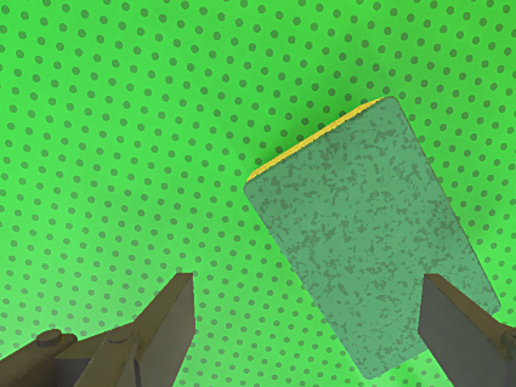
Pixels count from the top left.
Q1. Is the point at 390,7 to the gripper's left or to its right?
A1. Right, I think.

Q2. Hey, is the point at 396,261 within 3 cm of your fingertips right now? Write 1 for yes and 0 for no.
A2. 0

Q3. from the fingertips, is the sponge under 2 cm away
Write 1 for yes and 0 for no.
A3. 0

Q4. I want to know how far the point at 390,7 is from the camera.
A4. Looks like 15.1 cm.

